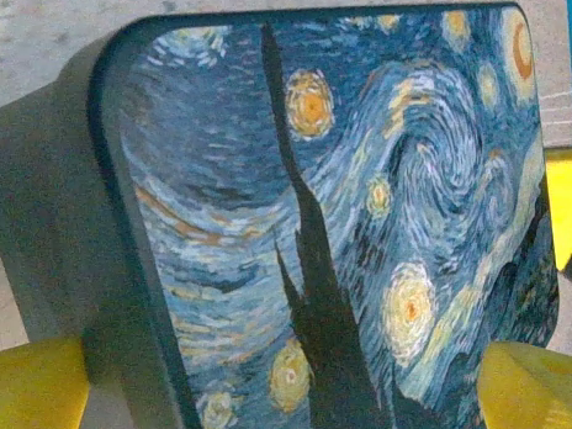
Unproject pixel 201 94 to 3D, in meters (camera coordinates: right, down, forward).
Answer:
(-0.013, -0.018, 0.073)

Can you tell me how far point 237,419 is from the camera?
0.08 metres

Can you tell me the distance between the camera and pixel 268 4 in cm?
18.2

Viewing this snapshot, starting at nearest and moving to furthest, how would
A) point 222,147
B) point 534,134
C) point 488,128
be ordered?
point 222,147
point 488,128
point 534,134

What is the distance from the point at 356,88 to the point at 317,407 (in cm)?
6.1

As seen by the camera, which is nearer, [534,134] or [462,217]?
[462,217]

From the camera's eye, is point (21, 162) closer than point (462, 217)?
Yes

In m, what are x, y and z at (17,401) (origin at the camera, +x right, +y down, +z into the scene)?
(-0.040, 0.028, 0.071)

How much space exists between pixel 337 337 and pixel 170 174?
1.76 inches

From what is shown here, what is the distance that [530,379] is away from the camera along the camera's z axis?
0.08 metres

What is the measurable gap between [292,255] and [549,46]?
0.47 metres

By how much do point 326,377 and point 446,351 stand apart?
0.147 ft

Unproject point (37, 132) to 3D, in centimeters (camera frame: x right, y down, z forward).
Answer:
(-4.1, -1.4, 7.8)

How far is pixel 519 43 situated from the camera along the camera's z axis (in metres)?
0.16

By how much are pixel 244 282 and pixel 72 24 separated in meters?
0.10

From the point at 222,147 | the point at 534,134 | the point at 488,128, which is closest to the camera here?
the point at 222,147

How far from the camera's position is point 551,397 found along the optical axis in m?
0.07

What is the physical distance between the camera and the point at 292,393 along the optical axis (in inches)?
3.36

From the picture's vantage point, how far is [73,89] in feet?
0.22

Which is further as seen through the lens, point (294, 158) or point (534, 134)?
point (534, 134)

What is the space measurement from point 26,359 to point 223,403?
0.112 ft

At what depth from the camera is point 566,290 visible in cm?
48.0

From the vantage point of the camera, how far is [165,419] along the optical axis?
0.07m
